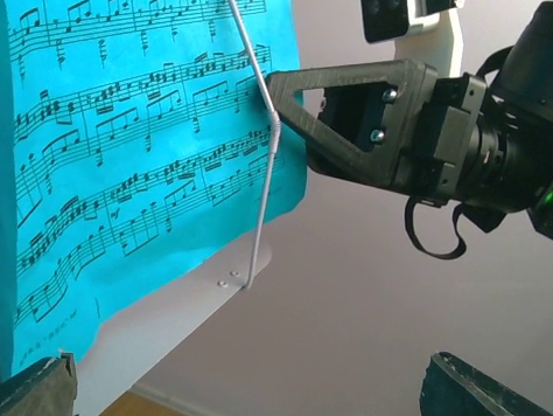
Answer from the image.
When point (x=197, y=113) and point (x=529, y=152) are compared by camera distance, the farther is point (x=529, y=152).
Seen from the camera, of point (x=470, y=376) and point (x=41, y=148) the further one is point (x=41, y=148).
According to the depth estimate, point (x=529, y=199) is 30.4 cm from the camera.
